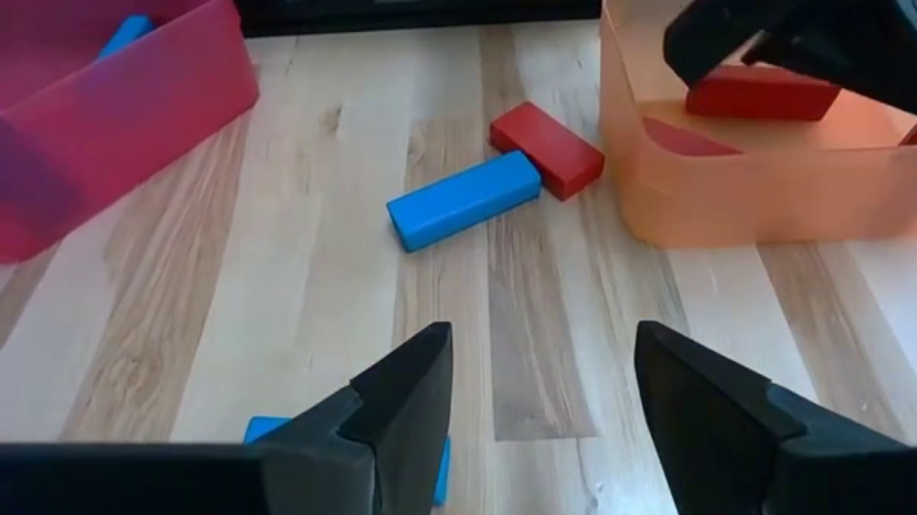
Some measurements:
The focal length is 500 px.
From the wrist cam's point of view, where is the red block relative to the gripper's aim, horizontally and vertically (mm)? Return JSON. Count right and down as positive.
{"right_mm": 15, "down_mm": -20}
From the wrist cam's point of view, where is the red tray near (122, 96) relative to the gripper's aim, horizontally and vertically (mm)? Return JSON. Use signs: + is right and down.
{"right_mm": -196, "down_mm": -47}
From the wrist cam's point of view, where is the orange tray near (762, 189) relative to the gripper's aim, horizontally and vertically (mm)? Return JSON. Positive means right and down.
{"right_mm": 103, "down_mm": -10}
